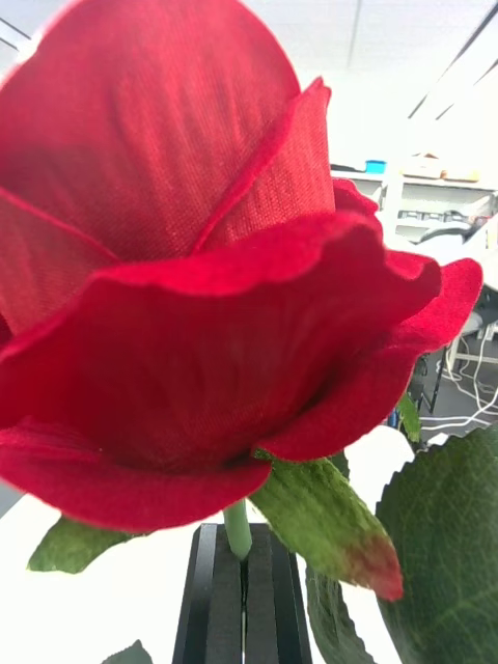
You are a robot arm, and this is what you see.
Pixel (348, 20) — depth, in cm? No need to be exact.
approx. 329 cm

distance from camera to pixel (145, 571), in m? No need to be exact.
approx. 0.56 m

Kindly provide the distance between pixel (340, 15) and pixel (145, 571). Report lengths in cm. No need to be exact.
approx. 403 cm

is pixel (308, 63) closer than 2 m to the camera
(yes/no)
no

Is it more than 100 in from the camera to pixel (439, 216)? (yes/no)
yes

